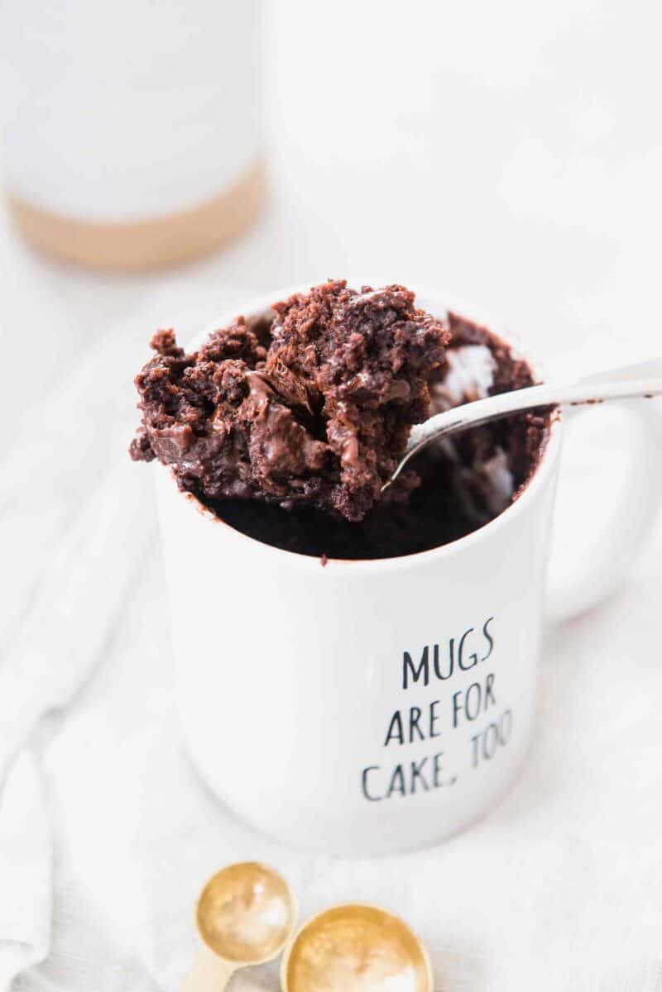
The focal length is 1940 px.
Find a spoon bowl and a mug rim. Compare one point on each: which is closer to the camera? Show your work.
Spoon bowl: pixel (247, 913), depth ≈ 41.6 cm
Mug rim: pixel (418, 555), depth ≈ 37.0 cm
Depths: 37.0 < 41.6
Closer to the camera: mug rim
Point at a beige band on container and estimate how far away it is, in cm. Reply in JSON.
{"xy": [146, 233], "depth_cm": 56.6}
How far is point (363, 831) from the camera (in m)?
0.421
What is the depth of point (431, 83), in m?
0.658
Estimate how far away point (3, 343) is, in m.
0.561
